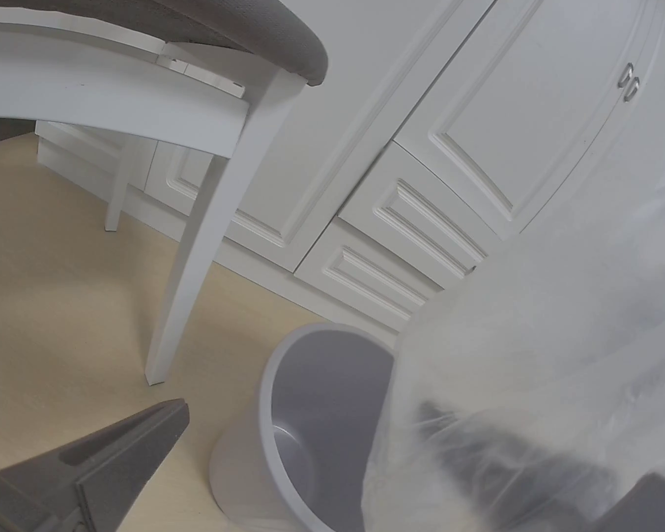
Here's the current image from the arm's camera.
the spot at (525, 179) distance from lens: 493 millimetres
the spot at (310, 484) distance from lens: 310 millimetres
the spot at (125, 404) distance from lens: 248 millimetres
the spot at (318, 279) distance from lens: 617 millimetres
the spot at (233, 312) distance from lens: 511 millimetres
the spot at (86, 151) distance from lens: 404 millimetres
